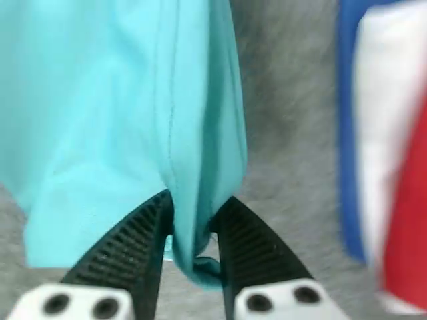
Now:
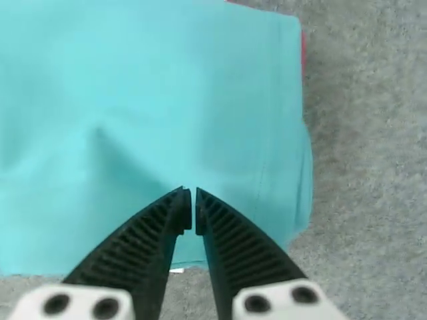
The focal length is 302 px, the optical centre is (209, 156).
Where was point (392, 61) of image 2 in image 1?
out of view
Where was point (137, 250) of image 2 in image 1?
on the gripper
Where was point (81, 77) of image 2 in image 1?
out of view
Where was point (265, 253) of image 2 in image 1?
on the gripper
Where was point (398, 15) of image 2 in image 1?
out of view
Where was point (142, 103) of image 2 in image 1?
out of view
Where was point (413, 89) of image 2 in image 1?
out of view
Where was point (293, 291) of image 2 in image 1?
on the gripper
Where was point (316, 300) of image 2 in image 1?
on the gripper
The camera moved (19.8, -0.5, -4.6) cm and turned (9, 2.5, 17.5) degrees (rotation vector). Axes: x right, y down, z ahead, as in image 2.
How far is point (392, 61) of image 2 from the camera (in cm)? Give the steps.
Same point in image 1: out of view, so can't triangulate
Depth ≈ 22.7 cm
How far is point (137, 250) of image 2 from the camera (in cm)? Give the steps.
Same point in image 1: it moves with the camera, so can't triangulate
Depth ≈ 9.4 cm
